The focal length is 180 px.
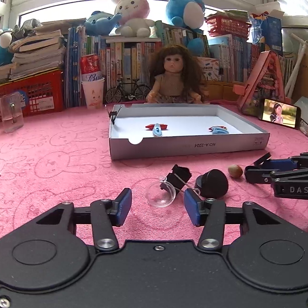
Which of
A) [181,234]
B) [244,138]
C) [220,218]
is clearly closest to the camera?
[220,218]

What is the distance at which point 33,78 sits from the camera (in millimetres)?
461

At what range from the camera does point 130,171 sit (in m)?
0.24

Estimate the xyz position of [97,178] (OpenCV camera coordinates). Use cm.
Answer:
(-7.3, 3.3, 22.1)

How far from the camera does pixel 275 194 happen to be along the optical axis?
0.15m

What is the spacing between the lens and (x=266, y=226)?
0.06 meters

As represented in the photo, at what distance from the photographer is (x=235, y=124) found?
40.7 centimetres

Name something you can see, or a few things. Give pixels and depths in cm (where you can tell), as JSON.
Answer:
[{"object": "doll", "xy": [174, 76], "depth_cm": 54.4}, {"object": "clear dome", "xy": [160, 196]}, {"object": "clear cup", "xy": [11, 115]}, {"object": "black binder clip", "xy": [179, 176], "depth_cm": 18.9}, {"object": "shallow white box tray", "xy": [184, 148], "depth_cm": 27.1}, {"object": "black round cap", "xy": [212, 184], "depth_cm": 18.5}]

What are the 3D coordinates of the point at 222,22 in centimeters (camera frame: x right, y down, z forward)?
(29.9, -58.0, 58.0)

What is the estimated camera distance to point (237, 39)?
2.015ft

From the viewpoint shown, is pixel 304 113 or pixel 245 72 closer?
pixel 304 113

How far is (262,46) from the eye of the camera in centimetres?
62.5

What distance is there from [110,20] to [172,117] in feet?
1.49

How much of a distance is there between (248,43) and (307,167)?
29.36 inches

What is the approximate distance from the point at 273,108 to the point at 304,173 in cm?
45.5

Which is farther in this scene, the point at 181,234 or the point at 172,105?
the point at 172,105

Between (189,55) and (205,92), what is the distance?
0.539 feet

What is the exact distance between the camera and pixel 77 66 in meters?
0.51
